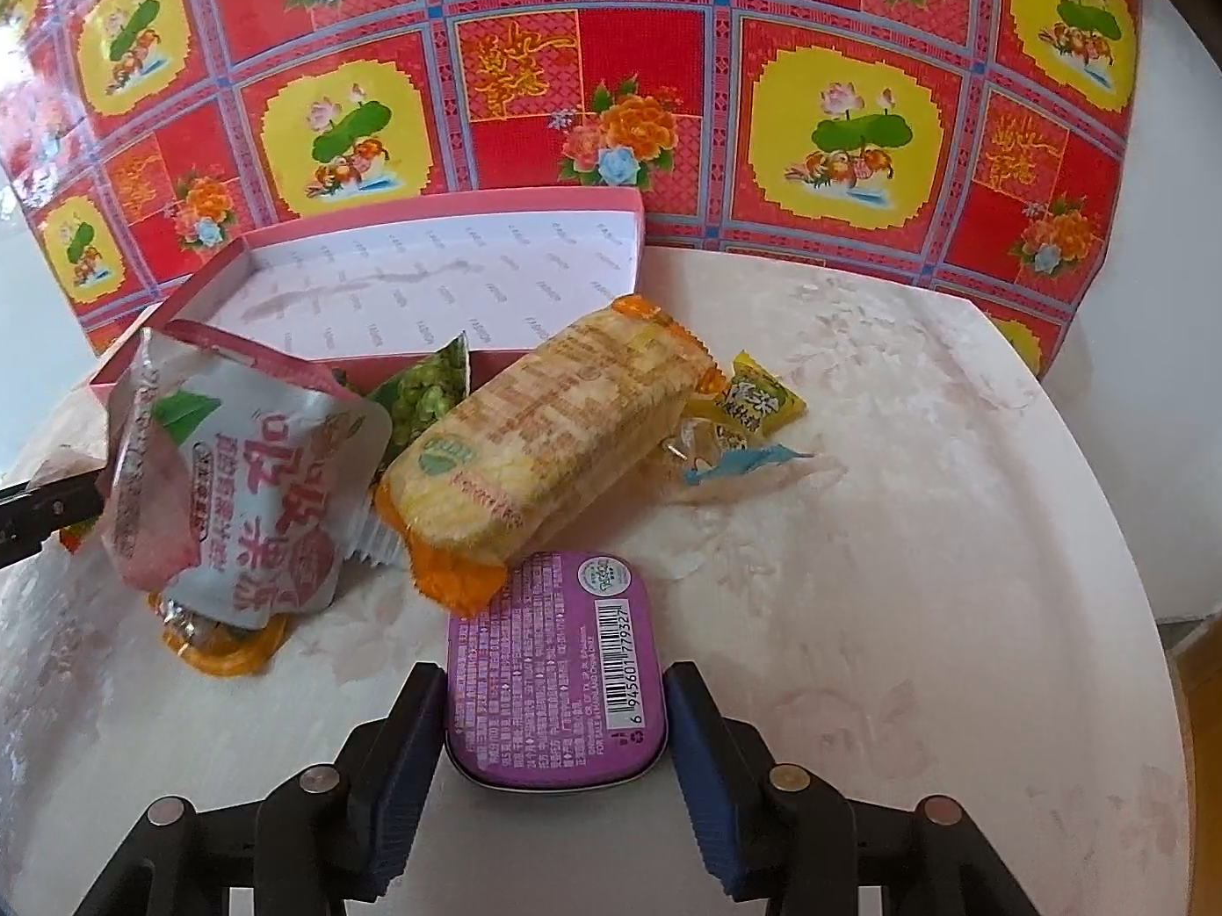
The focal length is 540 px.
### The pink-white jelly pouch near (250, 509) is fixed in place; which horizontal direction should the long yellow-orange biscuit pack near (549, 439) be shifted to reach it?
Left

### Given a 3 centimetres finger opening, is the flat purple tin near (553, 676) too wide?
Yes

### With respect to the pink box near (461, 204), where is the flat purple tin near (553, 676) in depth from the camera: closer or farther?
Closer

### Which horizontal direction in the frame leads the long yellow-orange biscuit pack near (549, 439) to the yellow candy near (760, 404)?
Right

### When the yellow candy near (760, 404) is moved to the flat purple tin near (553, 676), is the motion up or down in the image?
Down

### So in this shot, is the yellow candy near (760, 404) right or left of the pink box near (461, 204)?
Right

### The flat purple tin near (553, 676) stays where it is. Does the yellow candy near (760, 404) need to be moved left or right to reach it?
Left

